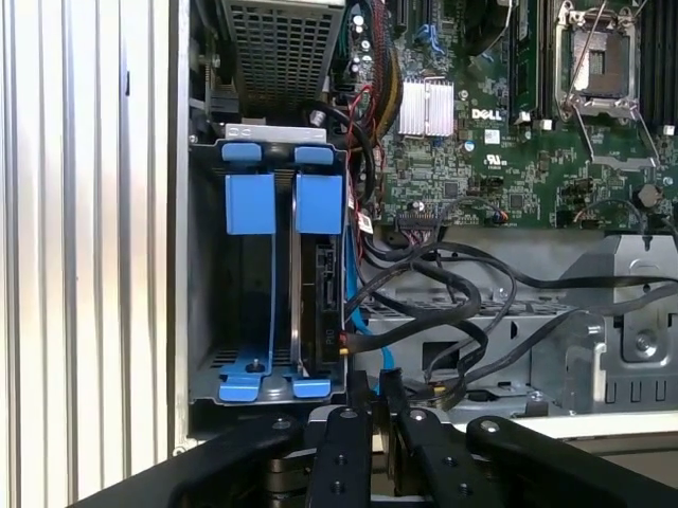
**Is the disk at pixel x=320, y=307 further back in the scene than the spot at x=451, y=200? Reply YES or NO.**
NO.

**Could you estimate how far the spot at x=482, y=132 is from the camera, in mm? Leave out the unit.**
343

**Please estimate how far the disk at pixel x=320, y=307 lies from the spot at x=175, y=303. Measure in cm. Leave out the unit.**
6

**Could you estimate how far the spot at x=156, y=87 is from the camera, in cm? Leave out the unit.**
32

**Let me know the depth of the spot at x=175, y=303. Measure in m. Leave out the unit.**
0.17

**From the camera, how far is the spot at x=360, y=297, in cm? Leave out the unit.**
22

